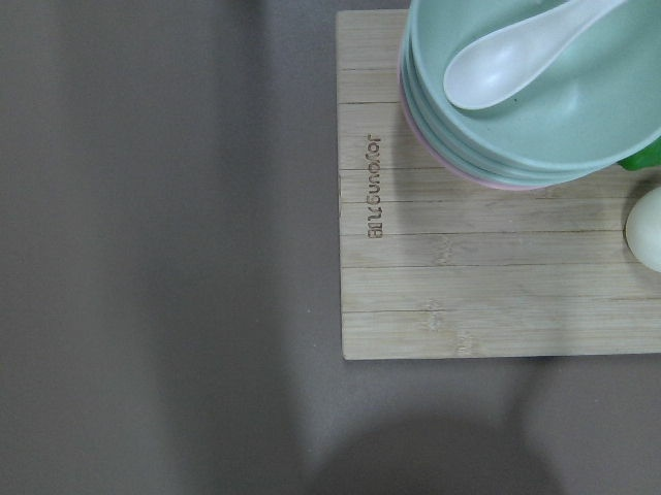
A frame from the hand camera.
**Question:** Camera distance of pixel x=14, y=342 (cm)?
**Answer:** Roughly 34.5 cm

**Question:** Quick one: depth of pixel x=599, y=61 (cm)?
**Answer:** Roughly 25.3 cm

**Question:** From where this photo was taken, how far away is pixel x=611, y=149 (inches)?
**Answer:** Roughly 8.5 in

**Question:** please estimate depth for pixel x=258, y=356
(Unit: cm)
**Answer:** Roughly 34.2 cm

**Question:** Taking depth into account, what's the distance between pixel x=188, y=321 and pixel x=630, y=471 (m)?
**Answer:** Roughly 0.335 m

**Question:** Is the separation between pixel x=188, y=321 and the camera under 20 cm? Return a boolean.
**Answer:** False

